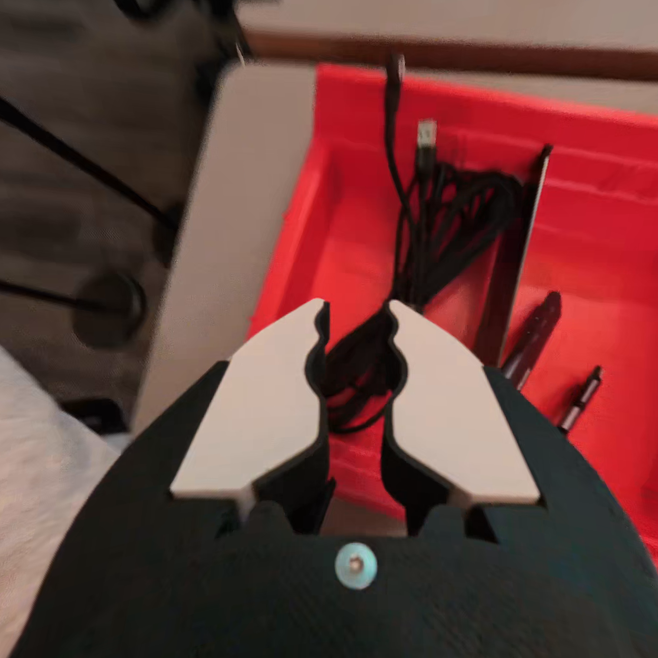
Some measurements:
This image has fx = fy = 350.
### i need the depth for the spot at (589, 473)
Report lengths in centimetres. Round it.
roughly 6 centimetres

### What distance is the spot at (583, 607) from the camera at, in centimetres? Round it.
roughly 4 centimetres

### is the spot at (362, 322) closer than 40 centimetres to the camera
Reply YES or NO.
YES

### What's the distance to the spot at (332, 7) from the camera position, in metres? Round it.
roughly 0.31 metres

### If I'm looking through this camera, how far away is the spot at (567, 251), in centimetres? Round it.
roughly 25 centimetres

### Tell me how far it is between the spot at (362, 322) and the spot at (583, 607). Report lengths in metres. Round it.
roughly 0.23 metres

